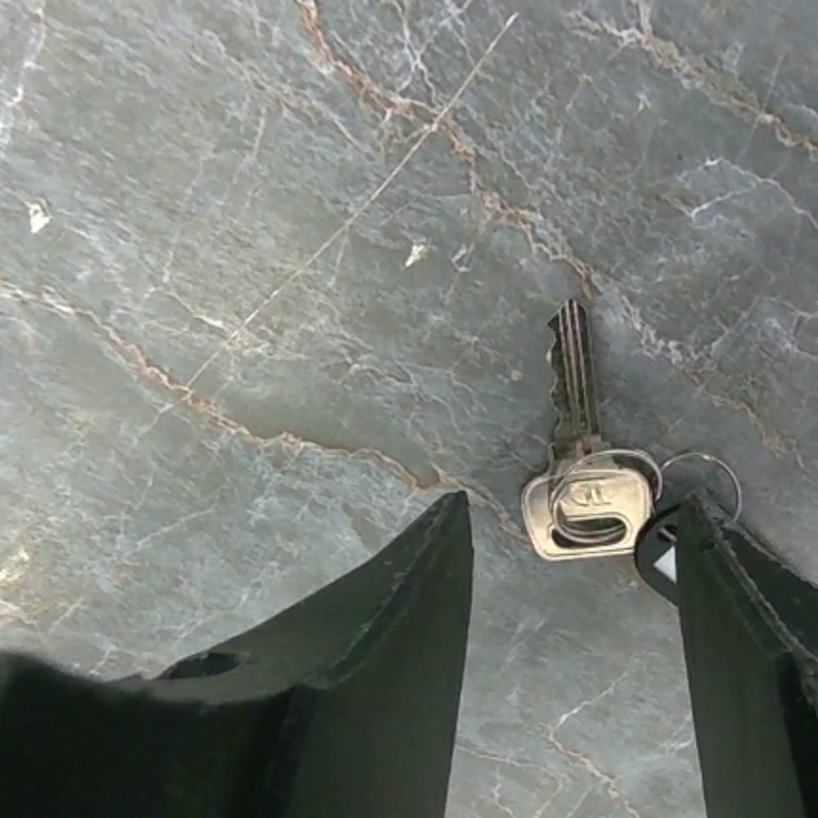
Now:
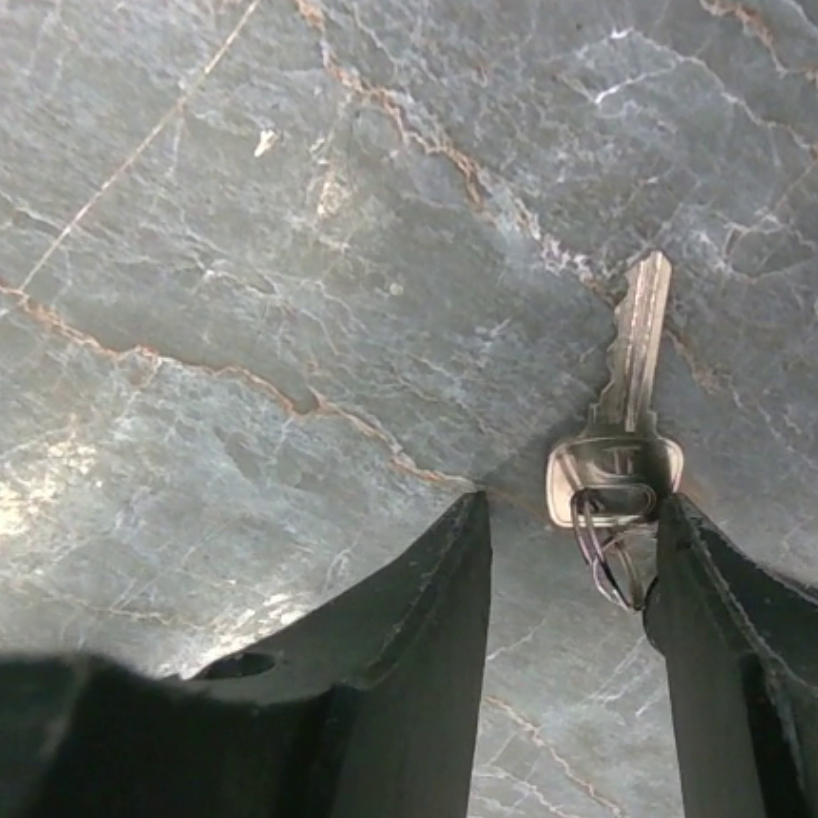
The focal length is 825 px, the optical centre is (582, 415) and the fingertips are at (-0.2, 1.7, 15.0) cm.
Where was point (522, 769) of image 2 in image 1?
out of view
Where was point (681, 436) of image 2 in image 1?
[751, 495]
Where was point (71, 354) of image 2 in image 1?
[223, 442]
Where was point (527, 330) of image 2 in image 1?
[626, 406]
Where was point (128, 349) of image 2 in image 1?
[275, 435]
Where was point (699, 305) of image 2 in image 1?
[770, 380]
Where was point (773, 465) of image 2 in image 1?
out of view
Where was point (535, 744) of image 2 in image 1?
[610, 796]
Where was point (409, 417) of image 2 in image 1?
[518, 488]
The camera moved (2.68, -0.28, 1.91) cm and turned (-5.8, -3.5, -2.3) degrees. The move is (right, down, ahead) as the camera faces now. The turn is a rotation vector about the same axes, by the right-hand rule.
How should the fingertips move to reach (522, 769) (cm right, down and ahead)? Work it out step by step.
In image 1: out of view, so can't triangulate
Depth ≈ 19.3 cm
Right of the camera = (x - centre x) × depth / focal length = (522 - 582) × 19.3 / 825 = -1.4 cm
Down from the camera = (y - centre y) × depth / focal length = (769 - 415) × 19.3 / 825 = 8.3 cm
Offset = (right, down, depth) - fingertips = (-1.4, 8.3, 19.3) - (-0.2, 1.7, 15.0) = (-1.2, 6.6, 4.3) cm
Would closing now pinch that exact spot? no
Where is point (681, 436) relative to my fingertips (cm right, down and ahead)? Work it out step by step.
In image 1: (751, 495)
Lens distortion: small
Without the rotation = (751, 495) rotated by (5.8, 3.5, 2.3) degrees = (802, 420)
Parallax in x = 802 - 681 = 121 px
Pixels from centre = 802 - 582 = 220 px
Depth = (focal length × move right - pixels from centre × move ahead) / parallax = (825 × 2.68 - 220 × 1.91) / 121 = (2211 - 420.2) / 121 = 1790.8 / 121 = 14.8 cm
Right of the camera = (x - centre x) × depth / focal length = (681 - 582) × 14.8 / 825 = 1.8 cm
Down from the camera = (y - centre y) × depth / focal length = (436 - 415) × 14.8 / 825 = 0.4 cm
Offset = (right, down, depth) - fingertips = (1.8, 0.4, 14.8) - (-0.2, 1.7, 15.0) = (2.0, -1.3, -0.2) cm
Would closing now pinch that exact spot? maybe
